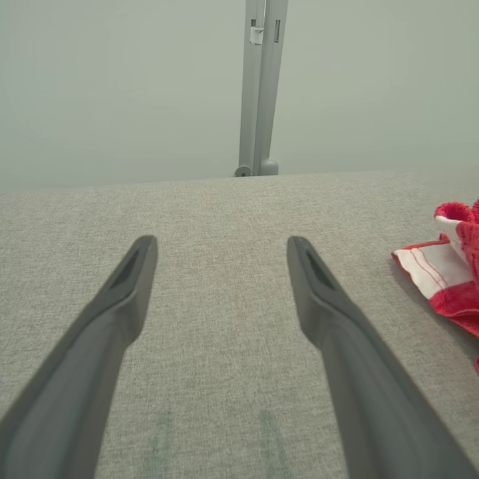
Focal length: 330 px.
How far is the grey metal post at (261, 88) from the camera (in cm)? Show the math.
True size ≈ 7.1 cm
Opposite edges: (242, 87), (278, 89)
Size in pixels = √((278 - 242)² + (89 - 87)²) = 36 px
Distance from the camera = focal length × true size / size in pixels = 330 × 7.1 / 36 = 65.1 cm
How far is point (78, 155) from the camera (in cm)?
62.3
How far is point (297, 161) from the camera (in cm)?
71.1
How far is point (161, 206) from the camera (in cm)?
31.3
